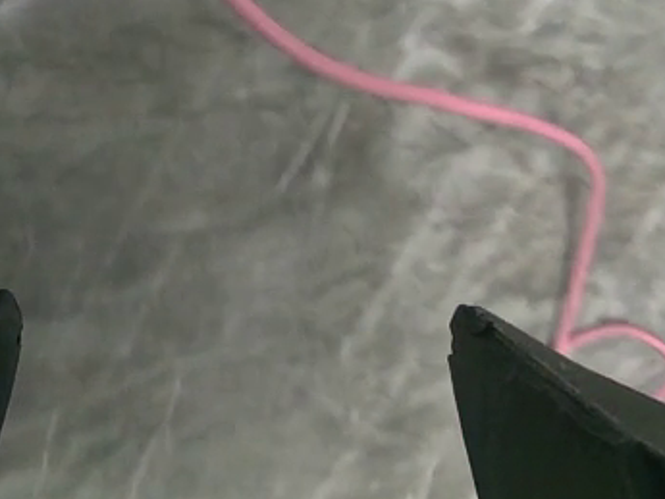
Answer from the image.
Query: What distance is the spot at column 162, row 261 from the camera at? Use a full sentence.
Result: The range from the camera to the spot at column 162, row 261 is 188 mm.
Query: What distance is the spot at column 619, row 440 from the camera at? Use a full sentence.
Result: The range from the camera to the spot at column 619, row 440 is 86 mm.
Query: What distance is the spot at column 581, row 155 from the camera at? Use a full sentence.
Result: The range from the camera to the spot at column 581, row 155 is 261 mm.
Query: What distance is the spot at column 401, row 157 from the camera at? Use a full sentence.
Result: The range from the camera to the spot at column 401, row 157 is 217 mm.
